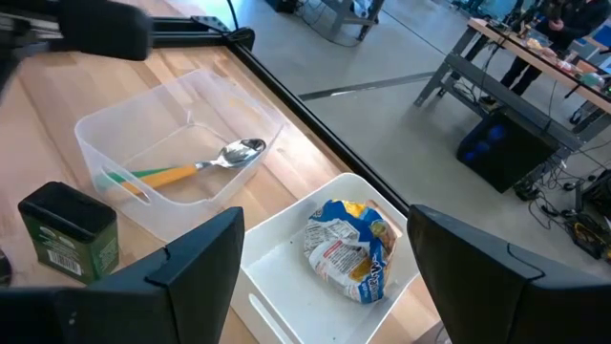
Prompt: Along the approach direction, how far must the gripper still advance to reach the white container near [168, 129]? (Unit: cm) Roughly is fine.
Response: 32 cm

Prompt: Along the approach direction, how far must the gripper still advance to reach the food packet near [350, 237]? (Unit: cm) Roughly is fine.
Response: 17 cm

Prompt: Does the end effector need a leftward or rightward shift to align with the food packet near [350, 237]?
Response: Right

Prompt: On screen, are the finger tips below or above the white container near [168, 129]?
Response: Below

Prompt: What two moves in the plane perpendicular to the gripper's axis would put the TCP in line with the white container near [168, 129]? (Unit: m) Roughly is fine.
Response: 0.19 m left; 0.04 m down

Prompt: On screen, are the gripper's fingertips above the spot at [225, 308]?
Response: Yes

